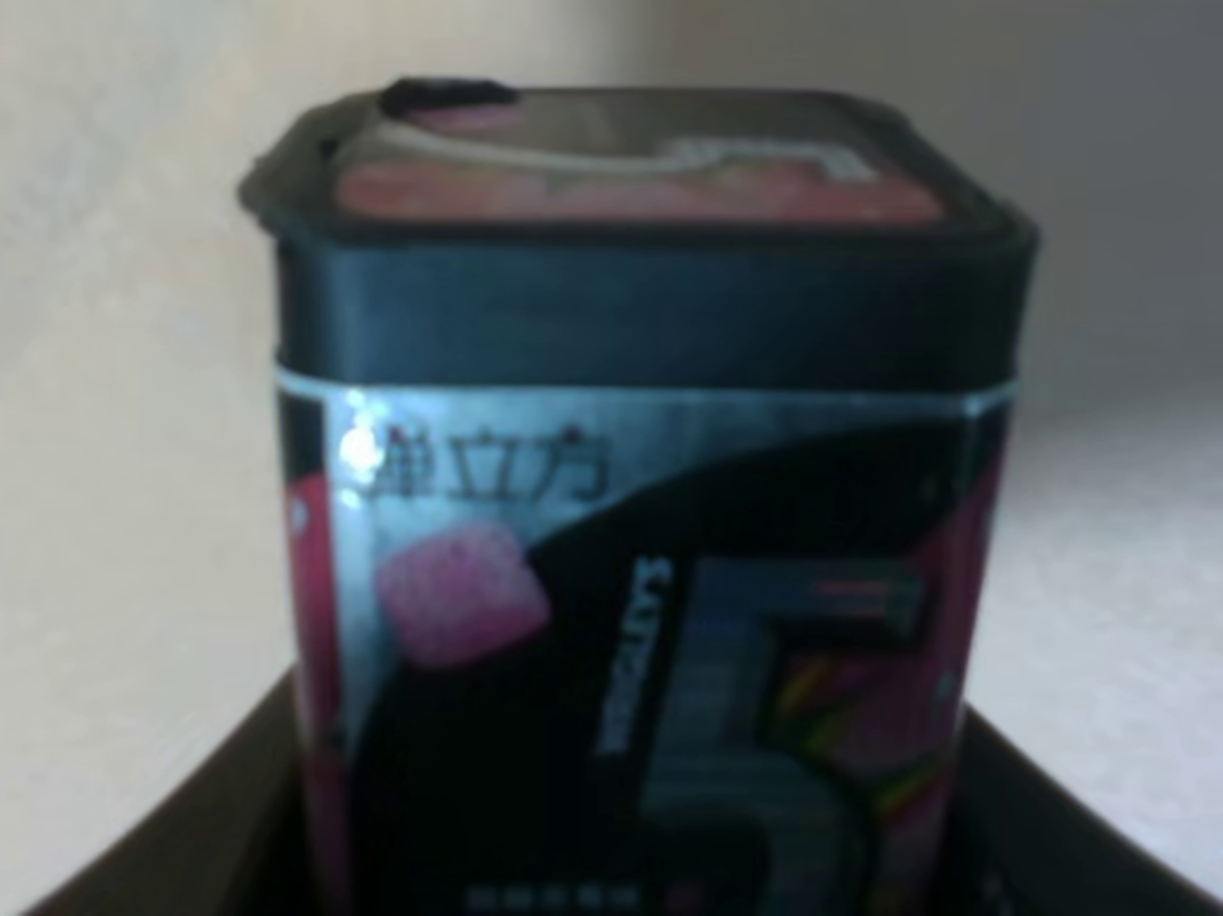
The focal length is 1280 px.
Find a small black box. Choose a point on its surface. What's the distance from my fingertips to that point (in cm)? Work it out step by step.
Where the fingertips would meet: at (592, 729), depth: about 12.4 cm
Small black box: at (642, 538), depth: about 7.1 cm
Forward = object depth - fingertip depth = 7.1 - 12.4 = -5.3 cm
Right of the fingertips: about 0.1 cm
Down from the fingertips: about -2.3 cm
Distance = sqrt(forward^2 + right^2 + down^2) = sqrt((-5.3)^2 + 0.1^2 + (-2.3)^2) = 5.8 cm
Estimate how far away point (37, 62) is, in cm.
14.0
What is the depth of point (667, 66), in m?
0.14
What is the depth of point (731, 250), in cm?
6.5
